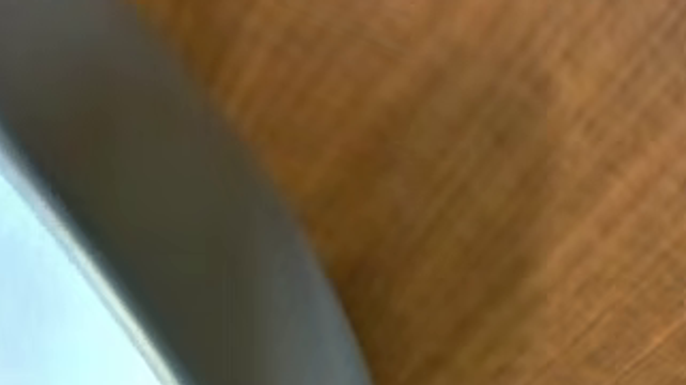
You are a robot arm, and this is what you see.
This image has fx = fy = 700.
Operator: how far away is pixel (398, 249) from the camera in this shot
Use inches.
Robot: The depth is 4.0 inches.
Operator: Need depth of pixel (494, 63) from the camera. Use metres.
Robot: 0.088 metres or so.
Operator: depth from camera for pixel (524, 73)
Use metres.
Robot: The camera is 0.087 metres from pixel (524, 73).
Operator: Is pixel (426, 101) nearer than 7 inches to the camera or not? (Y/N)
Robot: Y.
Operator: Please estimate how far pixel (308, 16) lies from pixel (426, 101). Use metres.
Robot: Looks like 0.019 metres.
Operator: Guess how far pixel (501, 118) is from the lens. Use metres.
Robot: About 0.090 metres.
